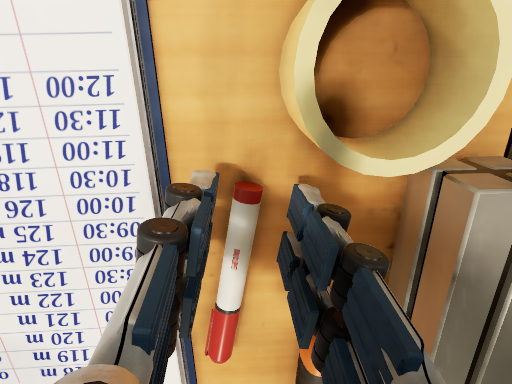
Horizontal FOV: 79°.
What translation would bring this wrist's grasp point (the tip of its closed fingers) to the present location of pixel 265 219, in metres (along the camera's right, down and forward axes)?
(0.009, -0.004, 0.053)

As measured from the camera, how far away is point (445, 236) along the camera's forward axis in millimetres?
158

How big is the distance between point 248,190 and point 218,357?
5.00 inches

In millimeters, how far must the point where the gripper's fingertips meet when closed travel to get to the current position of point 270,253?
67

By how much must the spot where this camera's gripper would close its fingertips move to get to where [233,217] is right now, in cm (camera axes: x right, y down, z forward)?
(-1.1, -0.7, 3.6)

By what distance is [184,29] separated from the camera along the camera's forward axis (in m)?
0.158

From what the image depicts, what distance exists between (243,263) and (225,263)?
0.012m

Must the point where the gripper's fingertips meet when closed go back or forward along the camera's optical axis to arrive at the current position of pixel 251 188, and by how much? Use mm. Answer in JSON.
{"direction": "forward", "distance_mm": 32}

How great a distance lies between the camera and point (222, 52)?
0.535 feet

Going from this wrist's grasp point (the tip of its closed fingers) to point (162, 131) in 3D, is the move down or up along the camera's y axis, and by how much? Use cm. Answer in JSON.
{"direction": "up", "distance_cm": 5.6}

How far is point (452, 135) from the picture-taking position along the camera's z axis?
13.7 centimetres

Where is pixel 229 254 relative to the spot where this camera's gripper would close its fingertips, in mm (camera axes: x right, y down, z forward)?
(-14, 17, 43)

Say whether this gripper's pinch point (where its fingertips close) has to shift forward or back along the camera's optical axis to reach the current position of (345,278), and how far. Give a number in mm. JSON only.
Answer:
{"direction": "back", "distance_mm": 48}

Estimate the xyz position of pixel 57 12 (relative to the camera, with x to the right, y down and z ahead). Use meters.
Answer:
(-0.091, -0.083, 0.142)

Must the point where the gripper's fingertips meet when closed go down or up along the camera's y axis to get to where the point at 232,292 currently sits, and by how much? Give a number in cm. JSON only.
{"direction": "down", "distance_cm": 4.3}

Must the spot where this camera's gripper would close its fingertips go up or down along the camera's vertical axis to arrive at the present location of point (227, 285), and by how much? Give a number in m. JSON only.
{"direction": "down", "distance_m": 0.038}

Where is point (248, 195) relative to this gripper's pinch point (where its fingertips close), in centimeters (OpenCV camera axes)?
(-0.2, -2.0, 2.8)

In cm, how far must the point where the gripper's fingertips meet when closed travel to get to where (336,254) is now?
5.2

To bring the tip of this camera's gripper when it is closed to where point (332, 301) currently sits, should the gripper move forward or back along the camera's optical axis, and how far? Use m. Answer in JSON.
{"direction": "back", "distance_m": 0.043}

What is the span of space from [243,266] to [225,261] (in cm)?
1.2
